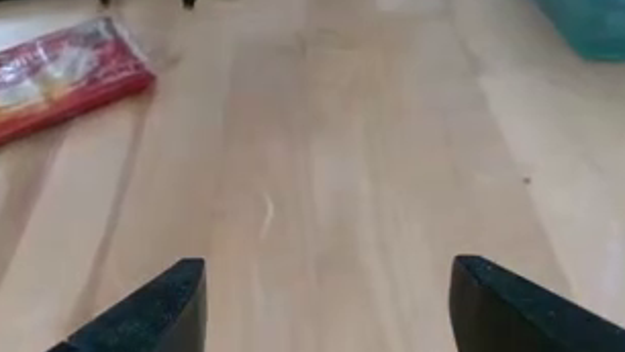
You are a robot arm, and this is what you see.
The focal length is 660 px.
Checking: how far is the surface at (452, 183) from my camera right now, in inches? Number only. 12.0
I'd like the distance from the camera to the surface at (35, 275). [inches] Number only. 11.1
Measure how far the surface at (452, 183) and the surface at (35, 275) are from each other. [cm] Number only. 19.1
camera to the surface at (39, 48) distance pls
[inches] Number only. 16.9
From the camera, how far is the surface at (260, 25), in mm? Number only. 451
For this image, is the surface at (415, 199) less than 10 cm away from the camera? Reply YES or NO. NO
